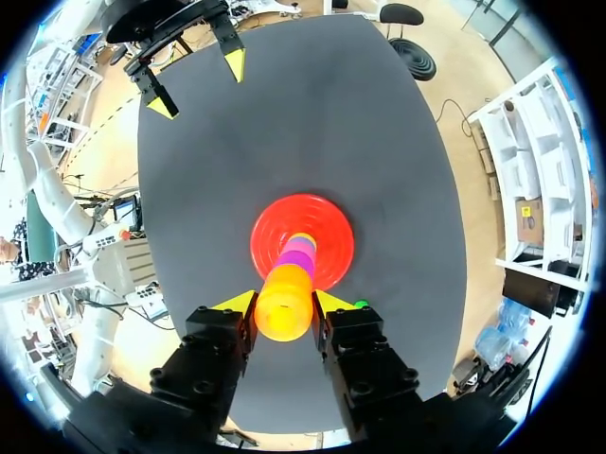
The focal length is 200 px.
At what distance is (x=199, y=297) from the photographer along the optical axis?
363 mm

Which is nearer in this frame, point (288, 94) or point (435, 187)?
point (435, 187)

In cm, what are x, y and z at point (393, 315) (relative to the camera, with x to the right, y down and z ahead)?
(19.6, 18.3, 31.9)

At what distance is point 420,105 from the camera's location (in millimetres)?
299

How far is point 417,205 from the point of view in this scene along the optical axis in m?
0.31

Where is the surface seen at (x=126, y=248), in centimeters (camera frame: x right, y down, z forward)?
(-52.6, 8.8, 47.4)

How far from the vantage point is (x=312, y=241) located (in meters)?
0.29

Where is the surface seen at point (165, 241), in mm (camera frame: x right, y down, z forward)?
(-272, 45, 370)

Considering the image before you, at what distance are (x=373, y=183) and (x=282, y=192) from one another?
0.517 feet

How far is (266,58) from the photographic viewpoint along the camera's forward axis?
335 millimetres

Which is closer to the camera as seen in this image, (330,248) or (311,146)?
(330,248)

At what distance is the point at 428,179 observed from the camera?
0.31m

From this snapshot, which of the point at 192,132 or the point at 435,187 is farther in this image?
the point at 192,132

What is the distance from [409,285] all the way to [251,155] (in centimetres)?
37.9

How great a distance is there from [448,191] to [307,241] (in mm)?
300

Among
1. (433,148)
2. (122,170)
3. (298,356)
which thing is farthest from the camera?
(122,170)

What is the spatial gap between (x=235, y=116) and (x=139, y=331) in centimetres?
196.4

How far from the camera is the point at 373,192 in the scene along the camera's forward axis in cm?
32.1

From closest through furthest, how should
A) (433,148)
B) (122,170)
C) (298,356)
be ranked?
(433,148)
(298,356)
(122,170)

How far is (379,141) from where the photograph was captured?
0.32 m

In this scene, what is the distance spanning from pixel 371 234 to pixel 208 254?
0.984ft

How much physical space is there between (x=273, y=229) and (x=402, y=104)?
35.3 cm

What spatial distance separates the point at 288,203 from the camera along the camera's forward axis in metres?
0.32
